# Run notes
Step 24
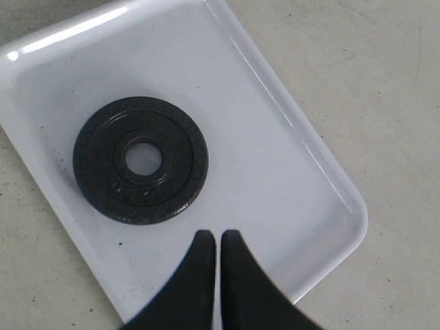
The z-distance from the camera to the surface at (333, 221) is 30 centimeters.
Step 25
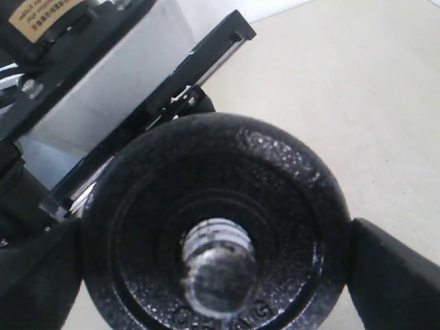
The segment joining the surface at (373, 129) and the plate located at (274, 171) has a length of 44 centimeters.
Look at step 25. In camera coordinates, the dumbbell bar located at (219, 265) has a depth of 8 centimeters.
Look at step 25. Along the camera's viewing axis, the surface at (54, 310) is 9 centimeters out.
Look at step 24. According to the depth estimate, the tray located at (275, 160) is 31 centimeters from the camera.
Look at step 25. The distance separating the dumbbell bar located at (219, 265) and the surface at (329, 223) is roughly 4 centimeters.
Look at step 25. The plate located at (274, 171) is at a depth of 9 centimeters.
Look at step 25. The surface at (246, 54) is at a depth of 74 centimeters.
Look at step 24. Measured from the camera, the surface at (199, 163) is 27 centimeters away.
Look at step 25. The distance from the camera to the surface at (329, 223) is 10 centimeters.
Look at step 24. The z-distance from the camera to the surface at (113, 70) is 29 centimeters.
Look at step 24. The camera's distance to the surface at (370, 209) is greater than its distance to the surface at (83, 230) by 6 centimeters.
